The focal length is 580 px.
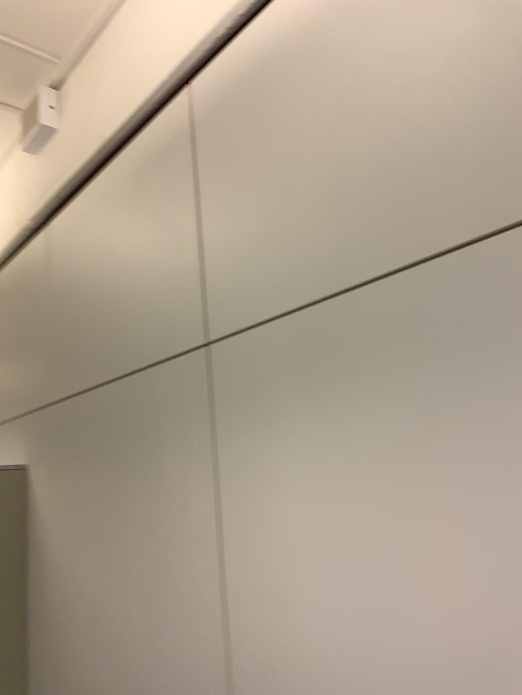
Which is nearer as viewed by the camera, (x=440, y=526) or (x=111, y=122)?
(x=440, y=526)

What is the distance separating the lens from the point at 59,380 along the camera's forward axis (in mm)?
2473

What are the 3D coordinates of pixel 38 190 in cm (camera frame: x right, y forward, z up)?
(-112, 293, 76)

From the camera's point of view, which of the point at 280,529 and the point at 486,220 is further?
the point at 280,529

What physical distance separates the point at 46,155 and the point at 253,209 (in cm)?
176

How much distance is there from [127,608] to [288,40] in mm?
1749

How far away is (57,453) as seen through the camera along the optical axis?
2.42 m

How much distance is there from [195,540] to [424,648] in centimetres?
74

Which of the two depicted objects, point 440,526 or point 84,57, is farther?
point 84,57

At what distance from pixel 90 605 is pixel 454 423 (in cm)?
162

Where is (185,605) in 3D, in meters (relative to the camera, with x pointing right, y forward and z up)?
(-0.21, 1.62, -0.74)

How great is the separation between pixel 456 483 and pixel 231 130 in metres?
1.15

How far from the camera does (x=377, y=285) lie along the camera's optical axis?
1192 mm

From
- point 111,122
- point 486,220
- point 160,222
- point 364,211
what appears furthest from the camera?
point 111,122

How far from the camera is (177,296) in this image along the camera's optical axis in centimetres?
181

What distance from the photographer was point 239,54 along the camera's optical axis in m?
1.67

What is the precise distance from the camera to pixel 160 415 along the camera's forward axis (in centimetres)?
182

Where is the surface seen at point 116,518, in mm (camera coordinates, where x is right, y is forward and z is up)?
(-487, 1977, -609)

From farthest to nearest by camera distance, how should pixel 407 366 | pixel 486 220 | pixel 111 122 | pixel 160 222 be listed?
pixel 111 122 → pixel 160 222 → pixel 407 366 → pixel 486 220

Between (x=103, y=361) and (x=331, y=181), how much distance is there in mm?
1204

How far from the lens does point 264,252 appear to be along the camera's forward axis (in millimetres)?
1502

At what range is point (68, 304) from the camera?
247cm

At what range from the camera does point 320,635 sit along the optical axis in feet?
4.05
